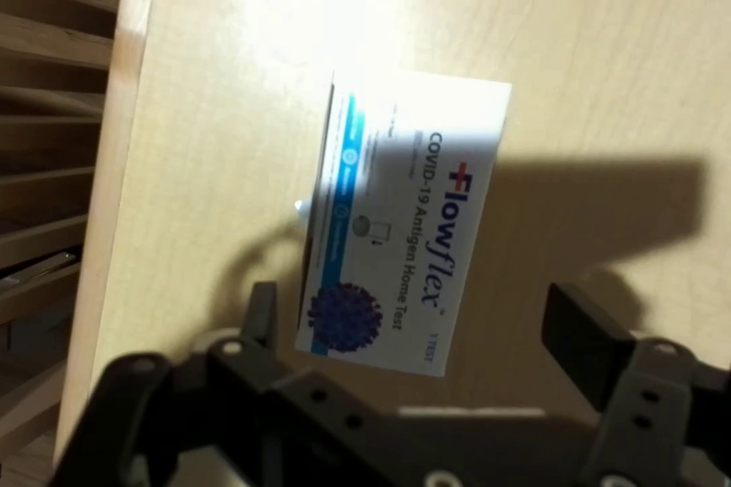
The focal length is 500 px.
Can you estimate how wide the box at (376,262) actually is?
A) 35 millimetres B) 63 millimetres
B)

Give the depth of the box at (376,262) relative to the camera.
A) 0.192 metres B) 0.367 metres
A)

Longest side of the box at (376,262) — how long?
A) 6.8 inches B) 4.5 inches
B)

